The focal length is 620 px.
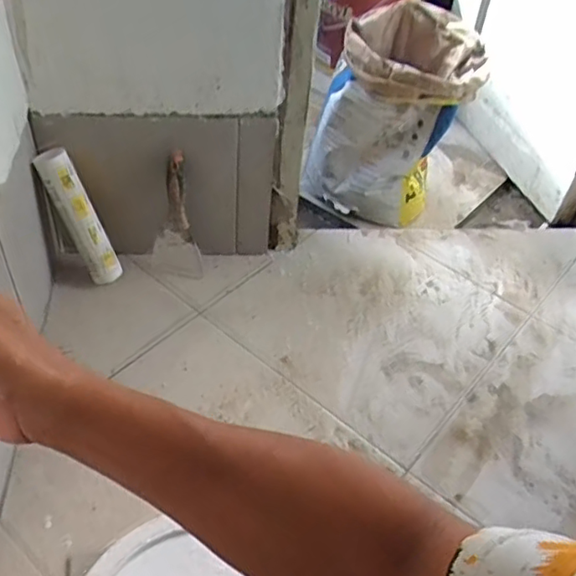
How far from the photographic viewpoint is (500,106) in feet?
4.952

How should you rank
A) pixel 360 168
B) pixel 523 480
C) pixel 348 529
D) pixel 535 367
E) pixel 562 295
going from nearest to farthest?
pixel 348 529 < pixel 523 480 < pixel 535 367 < pixel 562 295 < pixel 360 168

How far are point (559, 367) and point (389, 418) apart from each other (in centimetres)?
33.7

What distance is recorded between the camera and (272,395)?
918 mm

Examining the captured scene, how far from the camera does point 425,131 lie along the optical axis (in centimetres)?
116.9

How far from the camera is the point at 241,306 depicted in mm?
1035

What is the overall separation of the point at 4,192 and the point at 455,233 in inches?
34.06

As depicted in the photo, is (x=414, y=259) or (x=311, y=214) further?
(x=311, y=214)

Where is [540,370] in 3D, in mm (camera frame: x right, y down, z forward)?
(421, 138, 1029)

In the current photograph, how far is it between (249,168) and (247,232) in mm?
138

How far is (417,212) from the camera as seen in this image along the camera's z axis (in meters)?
1.323

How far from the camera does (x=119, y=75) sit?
88.4 cm

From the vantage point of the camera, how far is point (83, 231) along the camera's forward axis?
986 millimetres

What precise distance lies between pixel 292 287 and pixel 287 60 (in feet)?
1.246

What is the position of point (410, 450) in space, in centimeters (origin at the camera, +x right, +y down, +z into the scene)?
(17.4, 23.1, 87.6)

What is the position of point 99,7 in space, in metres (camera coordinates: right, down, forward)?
(-0.251, -0.372, 0.818)

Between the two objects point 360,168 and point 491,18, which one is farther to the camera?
point 491,18

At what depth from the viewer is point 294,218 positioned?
1.124 metres

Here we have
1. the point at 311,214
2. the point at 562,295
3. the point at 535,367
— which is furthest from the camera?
the point at 311,214

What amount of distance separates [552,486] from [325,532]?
64.4 cm

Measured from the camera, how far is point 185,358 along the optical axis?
957 millimetres

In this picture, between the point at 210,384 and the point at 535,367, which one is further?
the point at 535,367

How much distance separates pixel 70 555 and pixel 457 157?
1383mm
